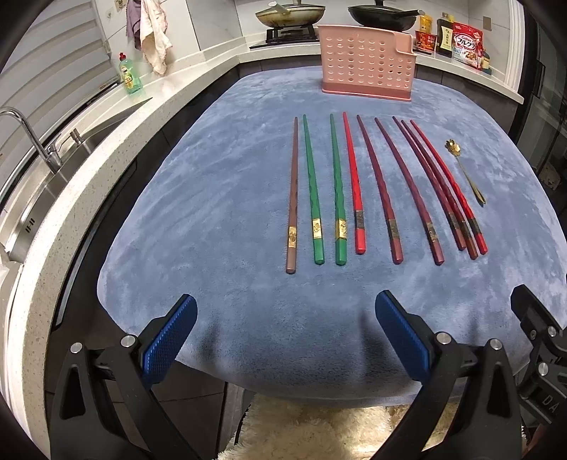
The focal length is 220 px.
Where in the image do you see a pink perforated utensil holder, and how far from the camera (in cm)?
[366,63], 28.7 cm

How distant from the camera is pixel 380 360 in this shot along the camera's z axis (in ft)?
0.384

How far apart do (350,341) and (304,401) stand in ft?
0.177

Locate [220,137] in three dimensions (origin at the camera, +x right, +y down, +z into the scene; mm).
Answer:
(-95, -139, 297)

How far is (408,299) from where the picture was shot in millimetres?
138

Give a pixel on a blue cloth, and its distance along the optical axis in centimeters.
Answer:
(219, 219), 20.3 centimeters

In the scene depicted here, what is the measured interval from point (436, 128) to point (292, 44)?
646mm

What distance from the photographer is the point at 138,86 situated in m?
0.649

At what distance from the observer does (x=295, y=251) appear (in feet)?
0.557

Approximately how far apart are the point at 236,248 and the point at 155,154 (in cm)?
30.6

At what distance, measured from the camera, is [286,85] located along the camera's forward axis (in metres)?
0.409

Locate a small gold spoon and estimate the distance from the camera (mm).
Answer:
[466,173], 202 mm

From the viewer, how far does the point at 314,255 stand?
0.166m

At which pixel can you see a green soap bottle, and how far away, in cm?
[130,73], 57.9 cm

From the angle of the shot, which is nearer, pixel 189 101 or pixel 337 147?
pixel 337 147

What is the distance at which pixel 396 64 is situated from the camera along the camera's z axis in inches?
10.73

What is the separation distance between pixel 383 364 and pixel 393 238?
9.9 centimetres

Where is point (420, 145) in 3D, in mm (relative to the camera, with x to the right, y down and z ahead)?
(182, -113, 234)

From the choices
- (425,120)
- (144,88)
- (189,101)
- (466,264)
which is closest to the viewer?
(466,264)

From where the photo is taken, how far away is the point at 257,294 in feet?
0.516
